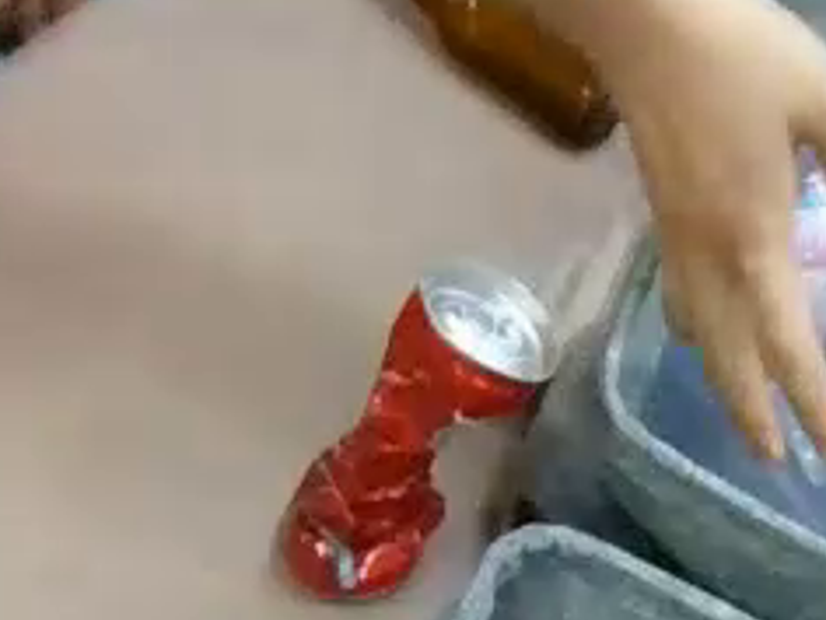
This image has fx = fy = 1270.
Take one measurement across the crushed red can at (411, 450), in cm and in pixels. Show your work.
Physical size ≈ 13.0 cm
Endpoints: (326, 597), (513, 276)
Size in the image = √((513 − 326)² + (597 − 276)²) = 371 px
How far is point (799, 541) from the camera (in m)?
0.416
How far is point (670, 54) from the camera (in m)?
0.370
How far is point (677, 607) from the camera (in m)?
0.391
